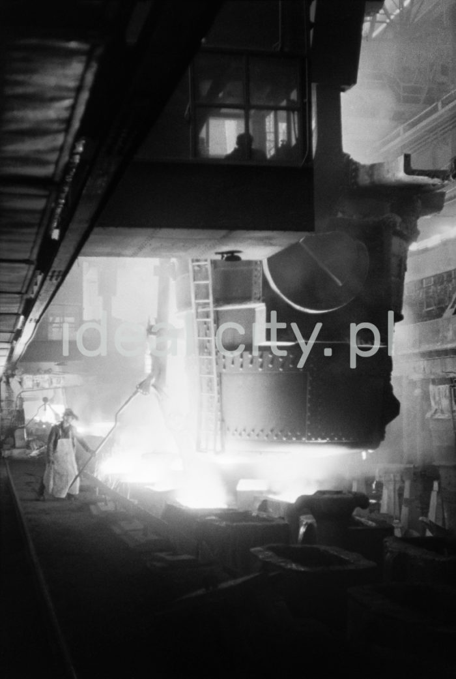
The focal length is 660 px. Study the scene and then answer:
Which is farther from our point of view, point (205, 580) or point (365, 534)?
point (365, 534)

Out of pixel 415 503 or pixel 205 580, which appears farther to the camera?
pixel 415 503

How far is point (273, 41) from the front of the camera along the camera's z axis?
7621 mm

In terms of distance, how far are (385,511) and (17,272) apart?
10.7 m

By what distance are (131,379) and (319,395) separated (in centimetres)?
2716

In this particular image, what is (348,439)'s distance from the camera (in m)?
8.52

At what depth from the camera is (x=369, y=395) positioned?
860 cm

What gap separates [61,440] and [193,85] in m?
9.12

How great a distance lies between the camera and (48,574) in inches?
294

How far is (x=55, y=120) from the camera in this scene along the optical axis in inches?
93.3

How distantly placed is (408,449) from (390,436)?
1371 millimetres

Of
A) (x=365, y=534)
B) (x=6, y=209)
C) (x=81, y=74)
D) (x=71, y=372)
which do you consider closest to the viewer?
(x=81, y=74)

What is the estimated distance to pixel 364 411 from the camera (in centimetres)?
858

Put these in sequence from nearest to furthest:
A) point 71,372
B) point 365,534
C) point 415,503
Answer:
1. point 365,534
2. point 415,503
3. point 71,372

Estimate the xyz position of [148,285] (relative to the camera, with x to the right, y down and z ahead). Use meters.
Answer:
(-4.55, -3.11, 37.91)

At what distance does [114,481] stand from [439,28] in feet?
56.0

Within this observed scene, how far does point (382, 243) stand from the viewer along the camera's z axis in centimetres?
866

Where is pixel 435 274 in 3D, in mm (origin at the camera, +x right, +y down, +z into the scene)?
(5889, -1849, 18734)

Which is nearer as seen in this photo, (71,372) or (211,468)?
(211,468)

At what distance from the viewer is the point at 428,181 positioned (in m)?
8.54

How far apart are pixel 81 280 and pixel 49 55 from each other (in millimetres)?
36808

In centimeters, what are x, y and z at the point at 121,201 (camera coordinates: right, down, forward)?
(-98, -127, 607)

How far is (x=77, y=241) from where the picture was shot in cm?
454
